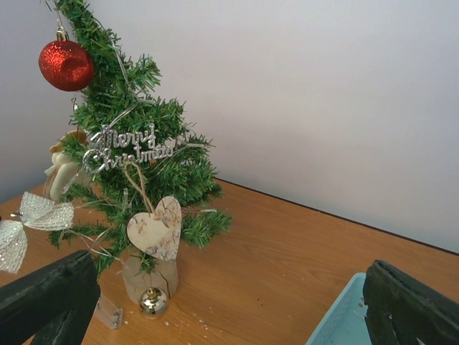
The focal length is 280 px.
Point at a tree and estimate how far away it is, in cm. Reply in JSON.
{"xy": [183, 175], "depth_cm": 35.1}
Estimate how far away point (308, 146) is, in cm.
67.5
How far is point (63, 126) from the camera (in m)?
0.878
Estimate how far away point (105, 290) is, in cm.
51.1
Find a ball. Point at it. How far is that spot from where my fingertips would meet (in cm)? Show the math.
Where the fingertips would meet: pixel (233, 267), depth ≈ 9.6 cm
Ball: pixel (66, 65), depth ≈ 26.8 cm
Ahead = object depth − fingertip depth = 26.8 − 9.6 = 17.2 cm
Right of the fingertips ≈ -15.9 cm
Down from the fingertips ≈ -13.5 cm
Total distance = √(ahead² + right² + down²) = √(17.2² + (-15.9)² + (-13.5)²) = 27.0 cm
